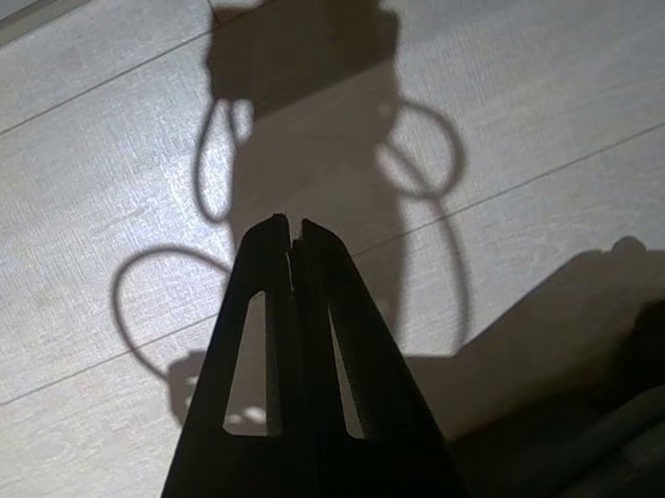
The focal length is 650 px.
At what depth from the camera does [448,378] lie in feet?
1.824

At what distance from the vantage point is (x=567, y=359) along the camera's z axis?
0.564 metres

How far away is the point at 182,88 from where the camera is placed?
471 millimetres

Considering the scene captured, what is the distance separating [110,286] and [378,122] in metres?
0.241

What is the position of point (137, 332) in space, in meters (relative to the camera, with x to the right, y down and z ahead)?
(-0.158, 0.068, 0.513)

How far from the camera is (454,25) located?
485mm

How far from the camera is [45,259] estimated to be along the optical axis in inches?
19.24

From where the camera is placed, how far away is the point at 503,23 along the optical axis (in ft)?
1.605

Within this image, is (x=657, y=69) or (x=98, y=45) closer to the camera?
(x=98, y=45)

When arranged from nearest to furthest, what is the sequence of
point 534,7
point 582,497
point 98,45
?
point 582,497
point 98,45
point 534,7

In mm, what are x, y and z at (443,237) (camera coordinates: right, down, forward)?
(83, -8, 525)

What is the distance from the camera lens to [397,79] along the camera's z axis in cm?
49.0

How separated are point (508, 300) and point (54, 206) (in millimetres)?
364

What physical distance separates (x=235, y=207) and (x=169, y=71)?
111 millimetres

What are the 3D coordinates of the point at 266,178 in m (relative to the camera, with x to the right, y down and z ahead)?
(-0.051, -0.053, 0.495)

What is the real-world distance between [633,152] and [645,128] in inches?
0.73

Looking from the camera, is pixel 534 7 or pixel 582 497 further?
pixel 534 7

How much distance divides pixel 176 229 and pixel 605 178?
1.073 ft

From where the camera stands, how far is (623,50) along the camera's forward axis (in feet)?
1.657

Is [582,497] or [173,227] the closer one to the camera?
[582,497]

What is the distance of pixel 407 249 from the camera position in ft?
1.717

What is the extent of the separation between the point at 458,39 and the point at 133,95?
237 mm

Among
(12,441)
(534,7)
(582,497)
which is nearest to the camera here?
(582,497)
